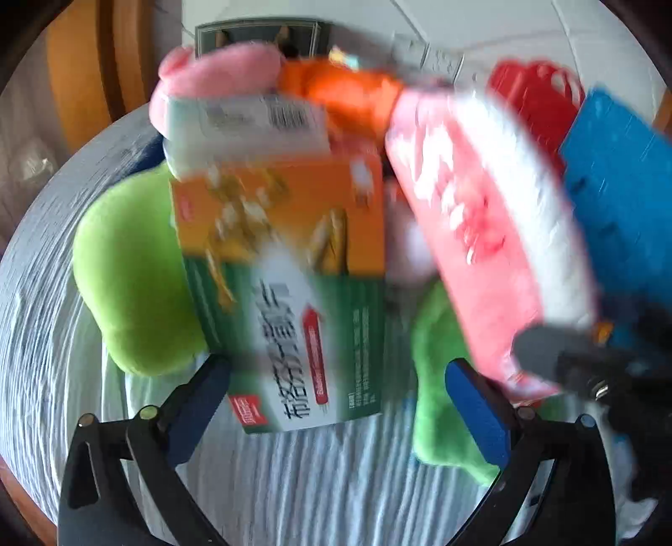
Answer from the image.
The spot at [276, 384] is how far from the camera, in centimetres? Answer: About 10.9 centimetres from the camera.
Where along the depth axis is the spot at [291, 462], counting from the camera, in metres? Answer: Around 0.130 metres.
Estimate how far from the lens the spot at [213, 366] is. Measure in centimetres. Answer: Looks like 9.2 centimetres.
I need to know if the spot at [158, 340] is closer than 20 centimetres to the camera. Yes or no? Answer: Yes.
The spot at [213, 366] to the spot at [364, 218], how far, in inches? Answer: Approximately 3.3 inches.
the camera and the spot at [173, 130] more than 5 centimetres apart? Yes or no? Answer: Yes.
